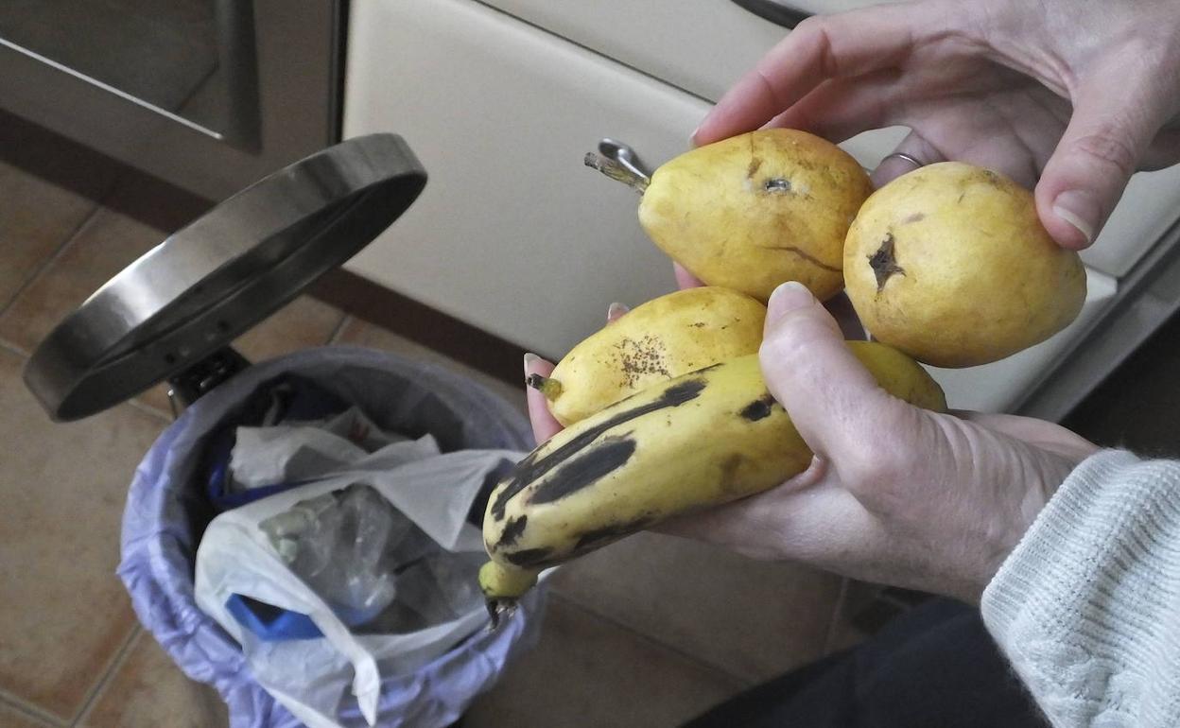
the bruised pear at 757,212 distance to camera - 52.7 cm.
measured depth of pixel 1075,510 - 45.9 cm.
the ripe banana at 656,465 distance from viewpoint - 47.5 cm.
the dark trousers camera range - 63.2 cm.
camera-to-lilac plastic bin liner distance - 75.0 cm.
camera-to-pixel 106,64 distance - 80.9 cm.
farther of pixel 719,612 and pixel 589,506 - Pixel 719,612.
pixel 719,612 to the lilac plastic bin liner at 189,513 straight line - 36.5 cm.
